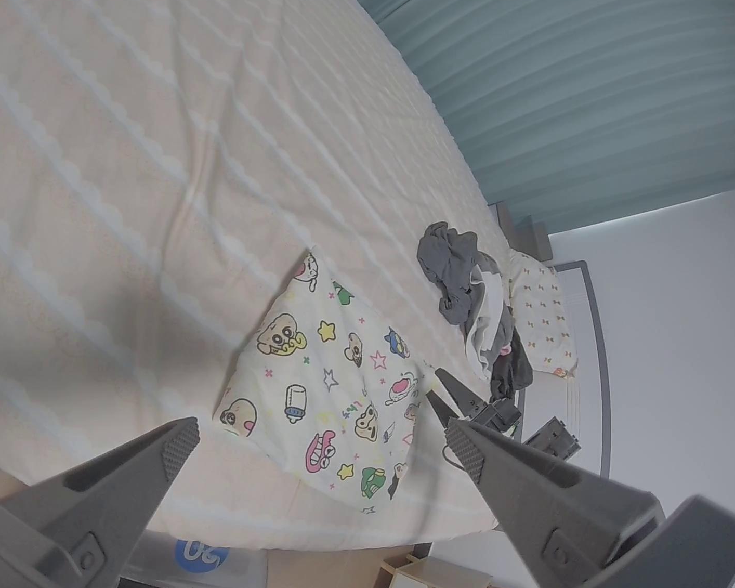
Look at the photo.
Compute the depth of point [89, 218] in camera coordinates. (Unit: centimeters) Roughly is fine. 14 cm
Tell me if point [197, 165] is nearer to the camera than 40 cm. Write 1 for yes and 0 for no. 1
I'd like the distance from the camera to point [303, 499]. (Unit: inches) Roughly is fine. 10 in
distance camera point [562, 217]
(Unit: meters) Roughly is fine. 1.67 m
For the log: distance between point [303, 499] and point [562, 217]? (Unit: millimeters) 2162 mm
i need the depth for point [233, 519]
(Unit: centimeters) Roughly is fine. 19 cm
